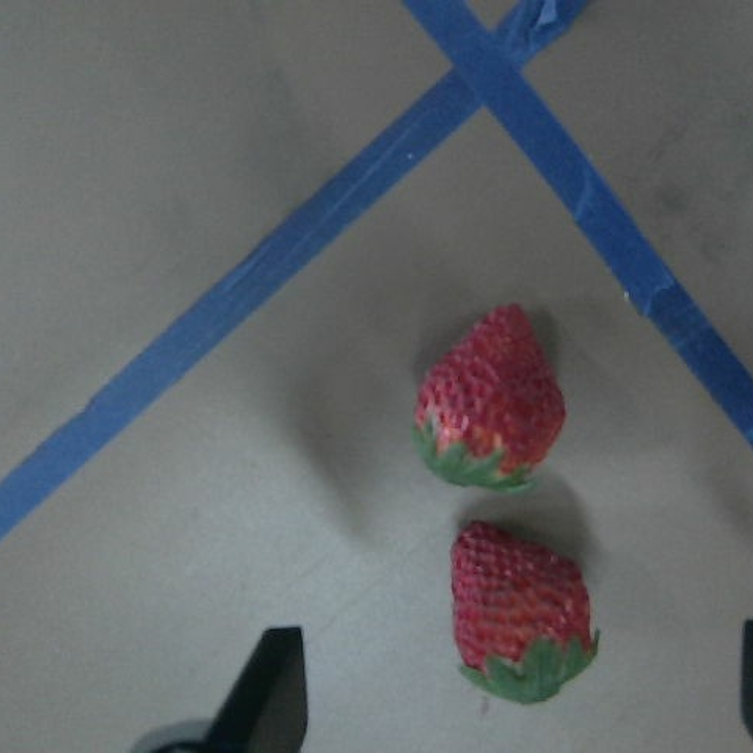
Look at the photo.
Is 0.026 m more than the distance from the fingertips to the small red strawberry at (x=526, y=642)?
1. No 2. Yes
2
